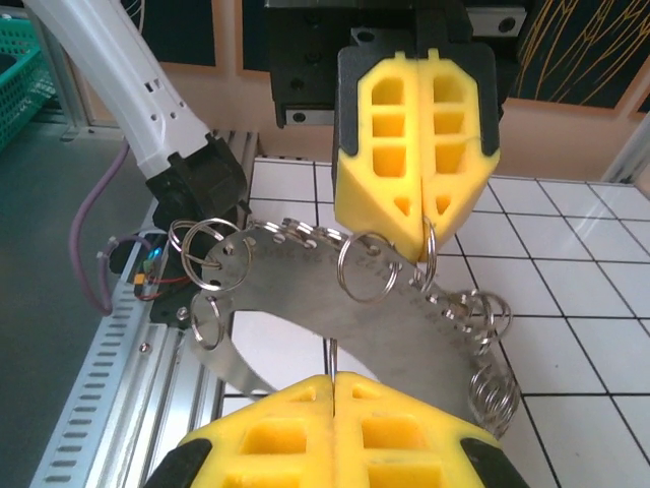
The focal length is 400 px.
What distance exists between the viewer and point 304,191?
0.61 m

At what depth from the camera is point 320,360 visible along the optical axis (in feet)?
1.35

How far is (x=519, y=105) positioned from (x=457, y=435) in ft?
2.52

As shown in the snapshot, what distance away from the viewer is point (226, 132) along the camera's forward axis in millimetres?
710

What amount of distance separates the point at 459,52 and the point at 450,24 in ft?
0.04

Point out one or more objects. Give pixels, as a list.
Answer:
- small silver wire rings [364,269]

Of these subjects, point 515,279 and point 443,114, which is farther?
point 515,279

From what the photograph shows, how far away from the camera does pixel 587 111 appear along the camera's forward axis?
717 mm

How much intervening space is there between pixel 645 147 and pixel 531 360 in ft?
1.91

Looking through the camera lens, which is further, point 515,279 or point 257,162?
point 257,162

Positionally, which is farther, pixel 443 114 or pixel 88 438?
pixel 88 438

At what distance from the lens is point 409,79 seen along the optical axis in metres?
0.13

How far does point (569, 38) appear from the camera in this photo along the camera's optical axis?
0.63m

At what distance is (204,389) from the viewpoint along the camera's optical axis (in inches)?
14.69

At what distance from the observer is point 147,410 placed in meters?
0.35

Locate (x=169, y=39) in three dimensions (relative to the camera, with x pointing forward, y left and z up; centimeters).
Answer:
(61.0, 23.9, 32.0)

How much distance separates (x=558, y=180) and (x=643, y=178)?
0.20 metres

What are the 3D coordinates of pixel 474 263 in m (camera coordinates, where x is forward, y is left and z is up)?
(0.542, -0.203, -0.021)
